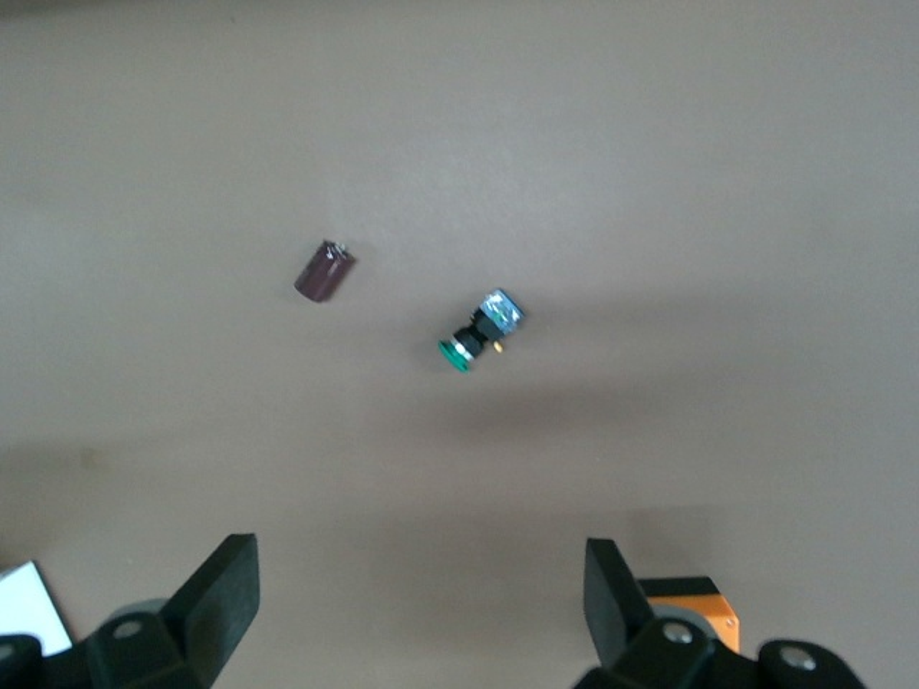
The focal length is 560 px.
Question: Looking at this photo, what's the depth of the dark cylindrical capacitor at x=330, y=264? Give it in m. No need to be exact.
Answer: The dark cylindrical capacitor at x=330, y=264 has a depth from the camera of 0.49 metres.

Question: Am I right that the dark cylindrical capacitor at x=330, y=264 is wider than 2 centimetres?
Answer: Yep

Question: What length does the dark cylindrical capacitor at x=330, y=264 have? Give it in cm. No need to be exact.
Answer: From one end to the other, the dark cylindrical capacitor at x=330, y=264 is roughly 6 centimetres.

